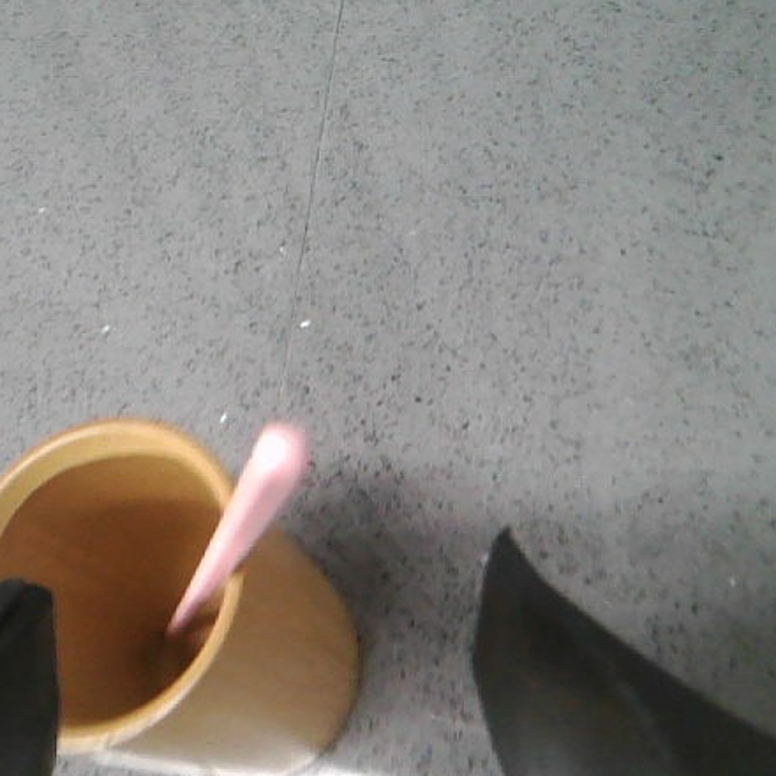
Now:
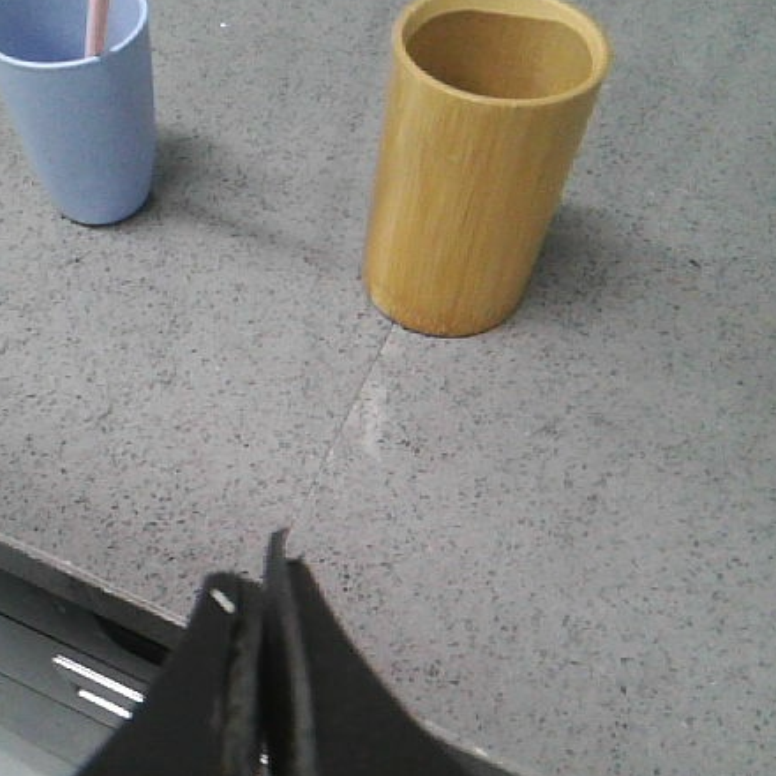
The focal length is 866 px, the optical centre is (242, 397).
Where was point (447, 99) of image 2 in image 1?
hidden
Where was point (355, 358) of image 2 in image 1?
out of view
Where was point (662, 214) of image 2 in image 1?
[523, 439]
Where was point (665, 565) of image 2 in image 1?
out of view
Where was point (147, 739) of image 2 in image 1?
on the gripper
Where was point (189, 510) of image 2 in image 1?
out of view
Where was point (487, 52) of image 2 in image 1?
[137, 486]
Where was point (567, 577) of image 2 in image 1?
out of view
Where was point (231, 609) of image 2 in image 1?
on the gripper
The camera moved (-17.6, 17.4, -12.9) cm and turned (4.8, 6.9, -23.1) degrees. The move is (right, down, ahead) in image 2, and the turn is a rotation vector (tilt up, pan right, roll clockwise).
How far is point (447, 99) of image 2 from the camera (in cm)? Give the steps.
Match in image 1: hidden, so can't triangulate
Depth by eye ≈ 31.8 cm
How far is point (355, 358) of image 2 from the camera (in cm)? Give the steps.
Match in image 1: out of view, so can't triangulate
Depth by eye ≈ 41.4 cm
